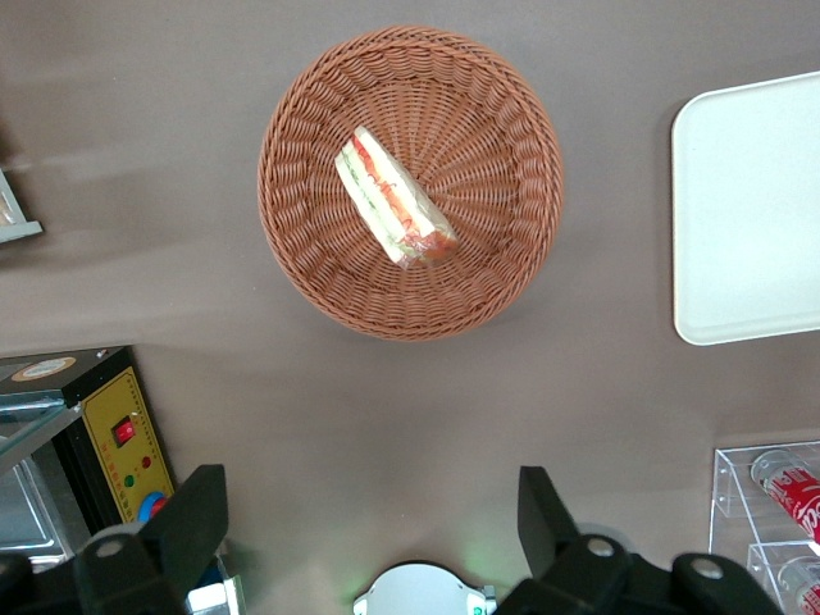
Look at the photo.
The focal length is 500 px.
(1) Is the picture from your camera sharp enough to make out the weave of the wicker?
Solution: Yes, it's sharp
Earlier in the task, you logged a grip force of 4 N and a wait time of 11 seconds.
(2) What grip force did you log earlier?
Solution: 4 N
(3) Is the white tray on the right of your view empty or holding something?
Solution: Empty
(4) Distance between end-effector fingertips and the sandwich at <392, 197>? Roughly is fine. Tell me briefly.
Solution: Around 0.31 m, I'd say.
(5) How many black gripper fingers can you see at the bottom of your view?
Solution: Two
